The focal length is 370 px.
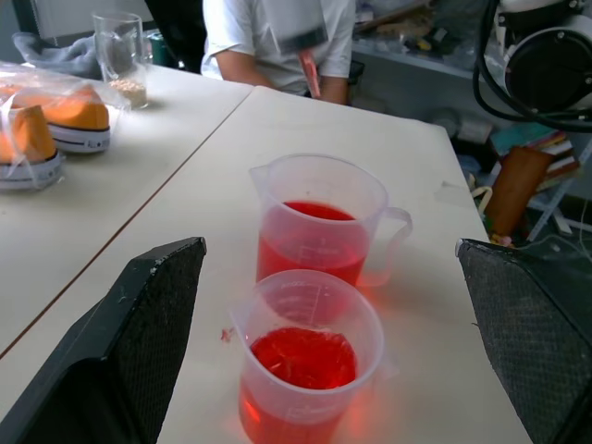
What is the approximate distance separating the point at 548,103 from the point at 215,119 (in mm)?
435

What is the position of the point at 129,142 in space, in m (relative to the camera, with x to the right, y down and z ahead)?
(-0.213, -0.102, 0.460)

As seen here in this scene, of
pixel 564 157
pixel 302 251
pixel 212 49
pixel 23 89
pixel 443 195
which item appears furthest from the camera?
pixel 564 157

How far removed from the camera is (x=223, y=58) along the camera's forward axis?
2.906ft

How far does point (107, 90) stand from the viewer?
41.1 centimetres

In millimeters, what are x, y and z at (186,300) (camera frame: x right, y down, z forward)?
(-26, 18, 86)

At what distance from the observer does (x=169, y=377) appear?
75 mm

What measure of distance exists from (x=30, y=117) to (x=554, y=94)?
0.438 metres

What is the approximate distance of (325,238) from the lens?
234 millimetres

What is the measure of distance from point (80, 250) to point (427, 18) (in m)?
1.544

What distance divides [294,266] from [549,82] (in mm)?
225

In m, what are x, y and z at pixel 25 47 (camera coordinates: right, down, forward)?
(-0.413, -0.268, 0.547)

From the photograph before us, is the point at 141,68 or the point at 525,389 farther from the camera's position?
the point at 141,68

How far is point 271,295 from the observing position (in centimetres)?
20.6

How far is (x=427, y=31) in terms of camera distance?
4.731 feet

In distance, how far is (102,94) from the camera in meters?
0.401

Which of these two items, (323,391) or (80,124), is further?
(80,124)

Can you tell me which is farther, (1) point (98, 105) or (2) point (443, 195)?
(2) point (443, 195)

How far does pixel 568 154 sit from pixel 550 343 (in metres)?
1.603

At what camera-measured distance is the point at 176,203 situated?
0.379m

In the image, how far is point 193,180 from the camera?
418 mm

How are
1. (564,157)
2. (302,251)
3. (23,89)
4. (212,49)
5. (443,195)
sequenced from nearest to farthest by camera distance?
(302,251) < (23,89) < (443,195) < (212,49) < (564,157)

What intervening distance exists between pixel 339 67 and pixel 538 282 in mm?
966
